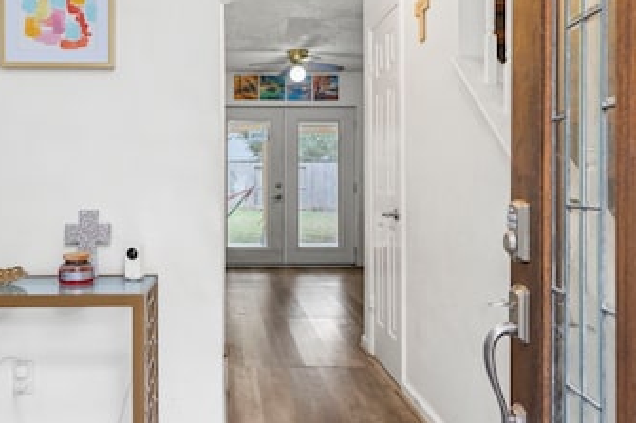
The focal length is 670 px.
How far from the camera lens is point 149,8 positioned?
2.59 m

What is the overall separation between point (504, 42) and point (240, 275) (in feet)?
17.6

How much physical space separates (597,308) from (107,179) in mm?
2030

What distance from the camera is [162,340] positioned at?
8.83 feet

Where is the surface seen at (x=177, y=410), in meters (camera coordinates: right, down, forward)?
(-0.57, 0.80, 2.71)

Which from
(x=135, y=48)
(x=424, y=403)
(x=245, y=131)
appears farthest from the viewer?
(x=245, y=131)

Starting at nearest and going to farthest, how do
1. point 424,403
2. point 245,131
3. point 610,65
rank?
point 610,65
point 424,403
point 245,131

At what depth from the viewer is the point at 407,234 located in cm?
362

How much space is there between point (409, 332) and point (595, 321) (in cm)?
261

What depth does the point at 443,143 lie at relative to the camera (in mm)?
3038

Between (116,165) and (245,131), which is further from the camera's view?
(245,131)

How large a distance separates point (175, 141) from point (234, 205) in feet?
19.1

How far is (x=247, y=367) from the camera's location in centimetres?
420

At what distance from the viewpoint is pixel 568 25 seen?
1.09 metres

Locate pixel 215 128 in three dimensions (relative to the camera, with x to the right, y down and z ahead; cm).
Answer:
(-42, -34, 267)

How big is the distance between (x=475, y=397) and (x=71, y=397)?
1.57 meters

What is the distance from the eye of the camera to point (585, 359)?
1.08 metres

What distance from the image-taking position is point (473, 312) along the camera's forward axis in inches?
107

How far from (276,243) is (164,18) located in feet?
19.9

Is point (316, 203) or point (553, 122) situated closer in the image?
point (553, 122)

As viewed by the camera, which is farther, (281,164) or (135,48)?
(281,164)

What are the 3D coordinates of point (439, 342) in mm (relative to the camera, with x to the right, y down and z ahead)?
(522, 572, 3117)

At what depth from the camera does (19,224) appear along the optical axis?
2585 millimetres
